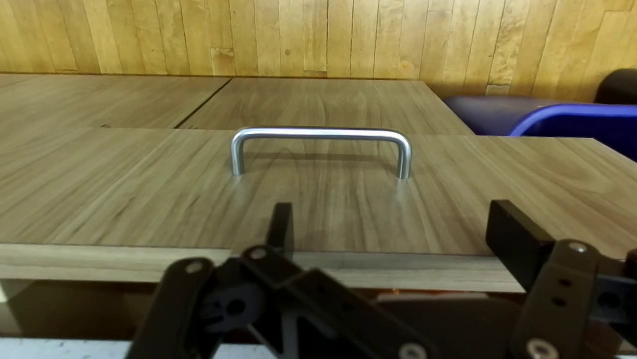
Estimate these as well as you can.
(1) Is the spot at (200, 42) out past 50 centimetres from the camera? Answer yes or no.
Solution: yes
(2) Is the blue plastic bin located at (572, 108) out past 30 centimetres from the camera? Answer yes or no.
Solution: yes
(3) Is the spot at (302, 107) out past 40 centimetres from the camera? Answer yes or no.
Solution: yes
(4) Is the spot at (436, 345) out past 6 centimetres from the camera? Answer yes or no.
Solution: yes
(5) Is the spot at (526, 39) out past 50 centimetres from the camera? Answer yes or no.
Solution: yes
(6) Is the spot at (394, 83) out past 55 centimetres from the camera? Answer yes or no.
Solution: yes
